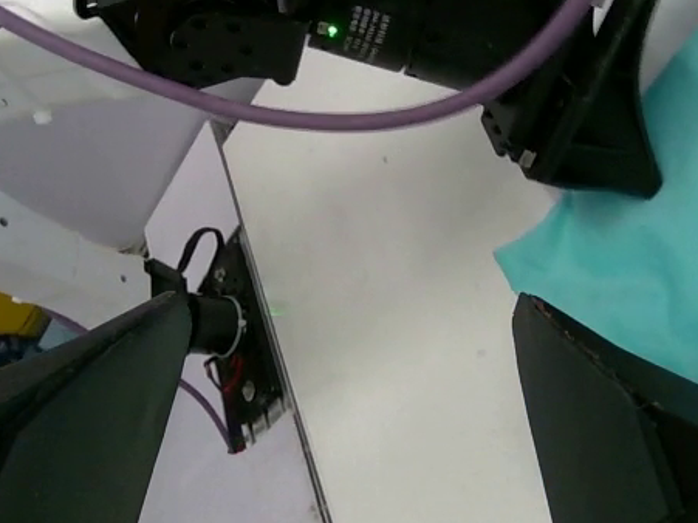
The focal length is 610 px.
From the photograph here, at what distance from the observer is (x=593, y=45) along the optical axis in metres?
0.27

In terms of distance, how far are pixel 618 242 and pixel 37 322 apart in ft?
2.75

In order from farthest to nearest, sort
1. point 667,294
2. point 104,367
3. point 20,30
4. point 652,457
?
point 667,294, point 20,30, point 104,367, point 652,457

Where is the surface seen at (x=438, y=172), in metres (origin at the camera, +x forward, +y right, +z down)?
(0.485, 0.073, -0.072)

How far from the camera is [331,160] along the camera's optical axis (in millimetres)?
600

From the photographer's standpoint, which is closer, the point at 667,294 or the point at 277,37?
the point at 277,37

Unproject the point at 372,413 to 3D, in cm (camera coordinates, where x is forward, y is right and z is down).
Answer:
(49.6, 1.9, 12.3)

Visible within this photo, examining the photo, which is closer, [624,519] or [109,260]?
[624,519]

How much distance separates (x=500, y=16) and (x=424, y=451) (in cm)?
30.8

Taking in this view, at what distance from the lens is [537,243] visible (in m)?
0.40

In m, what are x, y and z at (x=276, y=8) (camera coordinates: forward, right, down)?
(0.249, -0.030, -0.106)

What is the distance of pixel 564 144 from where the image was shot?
29.0 centimetres

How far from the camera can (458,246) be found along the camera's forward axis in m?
0.46

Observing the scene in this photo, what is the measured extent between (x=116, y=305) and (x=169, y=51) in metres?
0.31

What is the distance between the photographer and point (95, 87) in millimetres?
282

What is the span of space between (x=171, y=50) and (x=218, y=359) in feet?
1.54

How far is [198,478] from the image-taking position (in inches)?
27.13

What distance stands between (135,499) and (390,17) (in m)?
0.22

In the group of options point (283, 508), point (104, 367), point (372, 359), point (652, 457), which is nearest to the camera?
point (652, 457)

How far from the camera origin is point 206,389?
2.330 feet

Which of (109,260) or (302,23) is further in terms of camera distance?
(109,260)

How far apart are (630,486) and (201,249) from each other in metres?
0.73

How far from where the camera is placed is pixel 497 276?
423 mm
